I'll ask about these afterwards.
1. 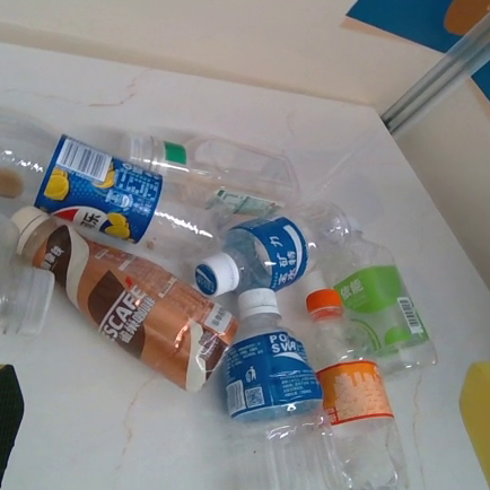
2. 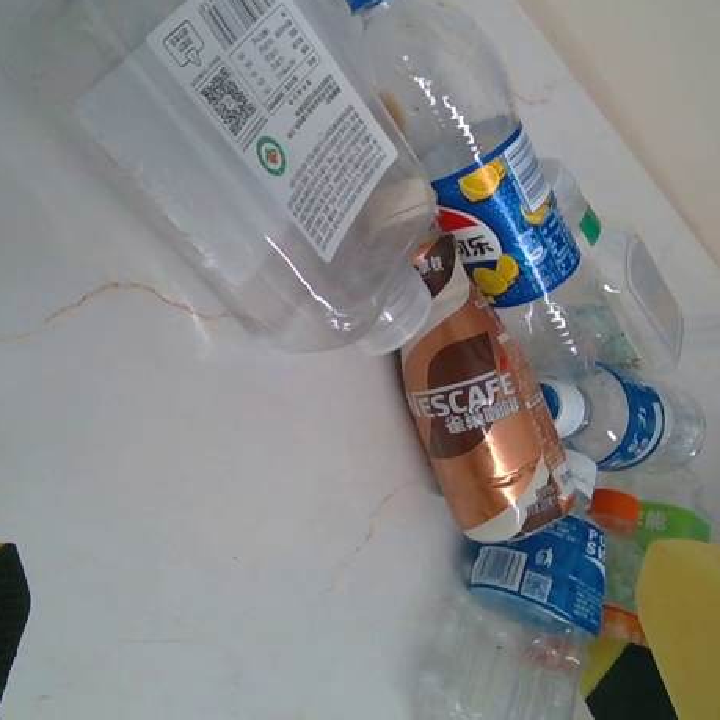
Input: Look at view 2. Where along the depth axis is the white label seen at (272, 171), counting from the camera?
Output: 18.9 centimetres
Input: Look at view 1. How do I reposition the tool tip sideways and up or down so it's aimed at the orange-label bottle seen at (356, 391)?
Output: right 8.8 centimetres, down 18.0 centimetres
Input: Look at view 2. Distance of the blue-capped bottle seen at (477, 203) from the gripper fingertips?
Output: 22.1 centimetres
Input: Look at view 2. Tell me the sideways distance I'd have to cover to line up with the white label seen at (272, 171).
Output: left 1.7 centimetres
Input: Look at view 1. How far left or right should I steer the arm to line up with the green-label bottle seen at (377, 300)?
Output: right 12.8 centimetres
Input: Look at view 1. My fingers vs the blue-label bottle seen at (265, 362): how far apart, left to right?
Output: right 2.0 centimetres
